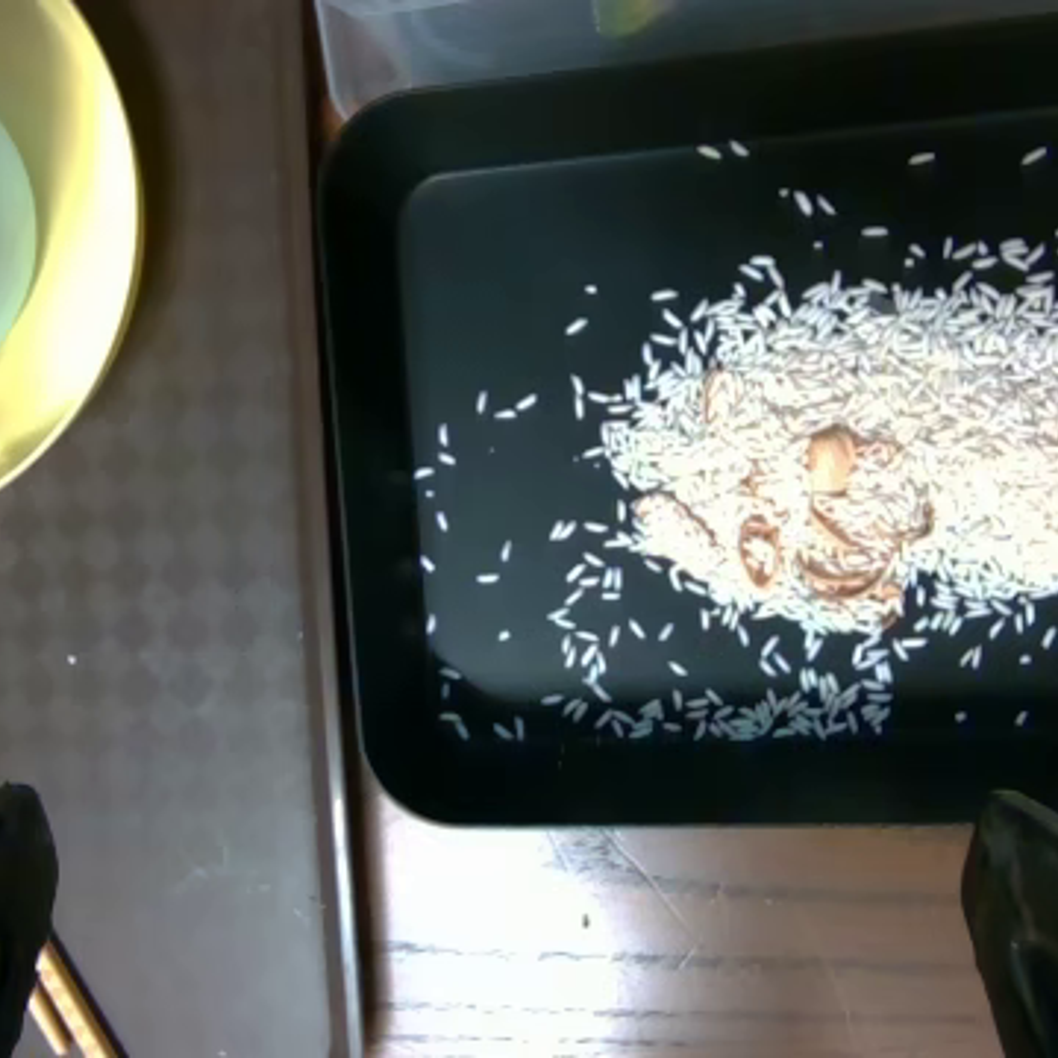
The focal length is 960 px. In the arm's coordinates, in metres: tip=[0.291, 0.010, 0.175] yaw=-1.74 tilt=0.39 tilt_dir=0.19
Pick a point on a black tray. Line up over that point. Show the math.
Black tray: at (521, 192)
Going straight down, the gripper lands at: (589, 604)
Error right in the picture ~ -0.020 m
Error up in the picture ~ 0.116 m
Picture right, in the arm's axes = (cos(yaw), sin(yaw)) = (cos(-1.74), sin(-1.74)) = (-0.168, -0.986)
Picture up, in the arm's axes = (-sin(yaw), cos(yaw)) = (0.986, -0.168)
Move = error right * picture right + error up * picture up = -0.020 * (-0.168, -0.986) + 0.116 * (0.986, -0.168) = (0.118, 0.000) m
Goal = tip + move = (0.291, 0.010) + (0.118, 0.000) = (0.409, 0.010) m
Length of the move = sqrt(0.118**2 + 0.000**2) = 0.118 m
Lined up before the move (within 0.02 m)? 0.118 >= 0.02, so no
